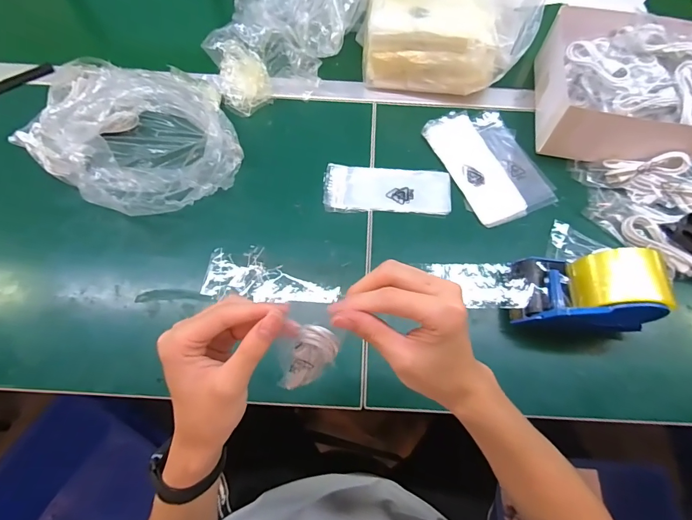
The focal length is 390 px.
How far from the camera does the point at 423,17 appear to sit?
0.540m

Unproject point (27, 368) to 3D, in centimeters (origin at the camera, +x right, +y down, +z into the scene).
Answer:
(-36.1, 12.3, 46.0)

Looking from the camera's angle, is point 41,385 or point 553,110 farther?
point 553,110

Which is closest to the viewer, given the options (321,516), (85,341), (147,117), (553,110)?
(321,516)

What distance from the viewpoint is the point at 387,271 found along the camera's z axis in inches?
11.08

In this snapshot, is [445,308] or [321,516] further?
[321,516]

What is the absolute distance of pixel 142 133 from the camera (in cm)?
59.4

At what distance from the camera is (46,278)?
0.512 metres

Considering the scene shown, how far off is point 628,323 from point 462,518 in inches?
16.30

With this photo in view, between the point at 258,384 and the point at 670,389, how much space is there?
1.516 feet

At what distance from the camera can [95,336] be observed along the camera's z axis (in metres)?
0.474

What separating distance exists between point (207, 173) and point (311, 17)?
0.932 ft

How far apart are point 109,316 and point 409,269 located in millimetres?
388

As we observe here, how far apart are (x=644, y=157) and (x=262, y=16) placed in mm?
579

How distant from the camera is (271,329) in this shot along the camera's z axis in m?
0.277

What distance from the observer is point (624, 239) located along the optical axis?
0.507 metres

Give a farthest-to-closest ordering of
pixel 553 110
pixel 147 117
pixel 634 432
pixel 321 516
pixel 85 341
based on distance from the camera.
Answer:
pixel 634 432, pixel 147 117, pixel 553 110, pixel 85 341, pixel 321 516

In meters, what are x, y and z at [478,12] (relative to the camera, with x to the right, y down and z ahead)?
(0.180, -0.336, 0.531)

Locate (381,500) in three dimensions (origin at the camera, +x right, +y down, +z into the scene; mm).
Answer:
(45, 304, 499)

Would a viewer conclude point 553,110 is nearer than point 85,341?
No

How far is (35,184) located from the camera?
1.831ft

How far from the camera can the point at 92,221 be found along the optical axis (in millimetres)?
529

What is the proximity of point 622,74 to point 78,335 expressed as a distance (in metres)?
0.778
